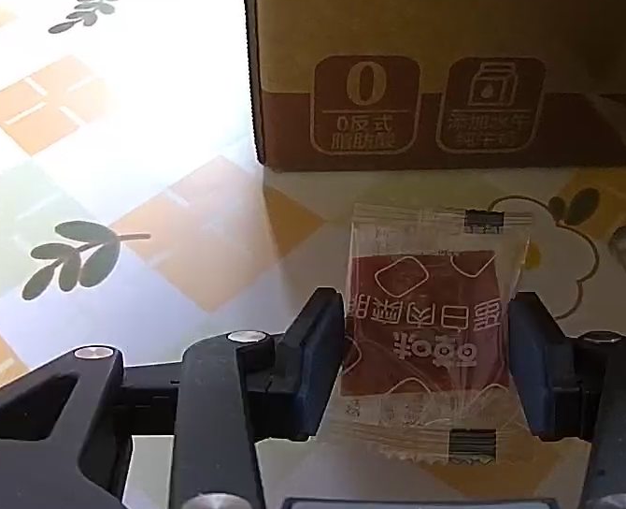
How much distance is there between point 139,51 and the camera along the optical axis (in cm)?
31.8

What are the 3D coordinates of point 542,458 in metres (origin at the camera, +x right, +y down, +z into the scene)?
(0.062, 0.059, 0.183)

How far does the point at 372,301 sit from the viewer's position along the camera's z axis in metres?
0.164

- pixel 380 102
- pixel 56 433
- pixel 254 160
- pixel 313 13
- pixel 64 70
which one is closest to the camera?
pixel 56 433

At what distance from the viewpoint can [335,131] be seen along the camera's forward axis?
245 mm

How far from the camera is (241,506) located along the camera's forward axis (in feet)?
0.226

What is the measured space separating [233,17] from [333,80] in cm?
13.4

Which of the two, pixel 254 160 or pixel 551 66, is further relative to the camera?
pixel 254 160

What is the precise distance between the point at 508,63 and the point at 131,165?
0.148m

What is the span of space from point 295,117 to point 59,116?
11.5 cm

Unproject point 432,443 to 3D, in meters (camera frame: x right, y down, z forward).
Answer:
(0.027, 0.046, 0.161)

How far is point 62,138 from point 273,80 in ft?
0.343

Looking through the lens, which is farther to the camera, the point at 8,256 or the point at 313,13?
the point at 8,256

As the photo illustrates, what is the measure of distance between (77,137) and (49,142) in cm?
1.3

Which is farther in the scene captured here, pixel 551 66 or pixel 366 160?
pixel 366 160

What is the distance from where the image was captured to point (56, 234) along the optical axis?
24.3cm

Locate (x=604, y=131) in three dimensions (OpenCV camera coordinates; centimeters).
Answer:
(11.0, -4.5, 24.5)

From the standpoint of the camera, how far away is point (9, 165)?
10.49 inches

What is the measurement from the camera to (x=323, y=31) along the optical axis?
21.3 centimetres

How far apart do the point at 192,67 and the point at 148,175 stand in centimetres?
7.2

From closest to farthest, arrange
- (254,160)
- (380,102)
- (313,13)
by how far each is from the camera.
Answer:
(313,13)
(380,102)
(254,160)

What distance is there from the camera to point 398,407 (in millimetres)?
160

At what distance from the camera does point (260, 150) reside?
255mm
